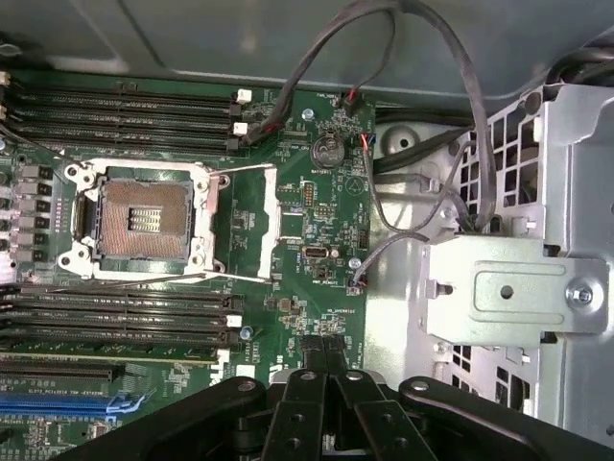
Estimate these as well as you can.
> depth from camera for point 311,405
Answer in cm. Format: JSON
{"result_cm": 9}
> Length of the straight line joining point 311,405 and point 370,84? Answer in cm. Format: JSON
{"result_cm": 21}
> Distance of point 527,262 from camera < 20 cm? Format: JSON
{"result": true}
